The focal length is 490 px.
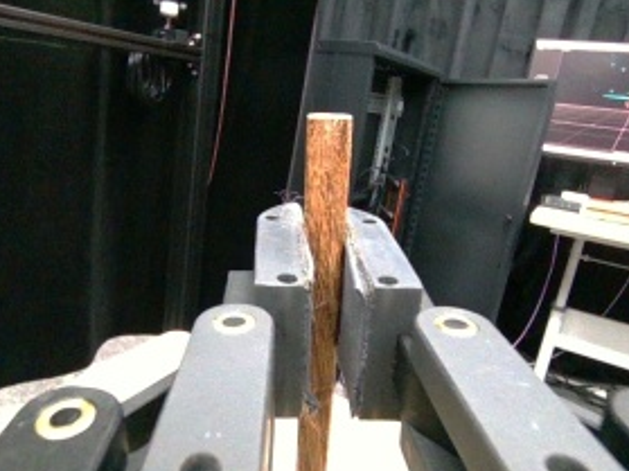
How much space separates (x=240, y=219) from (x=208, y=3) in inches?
24.02

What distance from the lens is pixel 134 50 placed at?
46.55 inches

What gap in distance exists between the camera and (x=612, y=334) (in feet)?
5.491

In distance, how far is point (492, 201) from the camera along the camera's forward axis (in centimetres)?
159.9

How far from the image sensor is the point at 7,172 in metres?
1.057

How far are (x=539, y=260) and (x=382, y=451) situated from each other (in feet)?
5.275

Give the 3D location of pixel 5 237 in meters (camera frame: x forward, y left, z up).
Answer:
(1.092, 0.725, -0.005)

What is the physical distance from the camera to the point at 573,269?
163.0cm

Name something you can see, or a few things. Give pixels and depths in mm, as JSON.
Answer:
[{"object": "brown wooden stick", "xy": [325, 188], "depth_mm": 92}]

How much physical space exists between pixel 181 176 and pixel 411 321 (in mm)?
1434

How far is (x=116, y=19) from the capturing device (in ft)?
3.804

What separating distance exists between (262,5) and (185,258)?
30.11 inches

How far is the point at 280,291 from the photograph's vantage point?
0.259 ft

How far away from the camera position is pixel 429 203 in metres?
1.935

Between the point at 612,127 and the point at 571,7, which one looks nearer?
the point at 612,127

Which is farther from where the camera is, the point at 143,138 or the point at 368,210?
the point at 368,210

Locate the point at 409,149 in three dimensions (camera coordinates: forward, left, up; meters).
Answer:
(1.973, -0.370, 0.340)

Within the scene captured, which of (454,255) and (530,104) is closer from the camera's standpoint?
(530,104)
